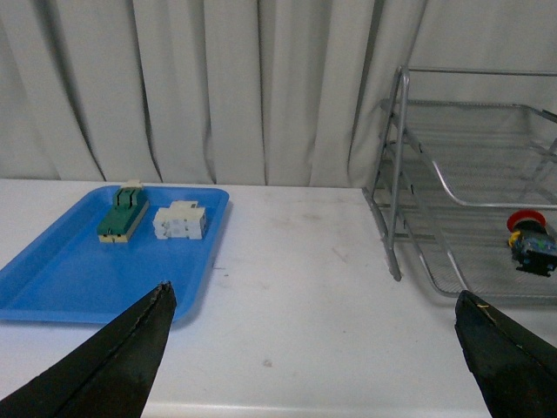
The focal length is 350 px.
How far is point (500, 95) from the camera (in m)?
0.625
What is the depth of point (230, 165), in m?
0.719
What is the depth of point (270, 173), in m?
0.728
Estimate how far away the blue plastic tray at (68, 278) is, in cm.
50.0
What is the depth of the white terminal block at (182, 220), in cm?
54.9
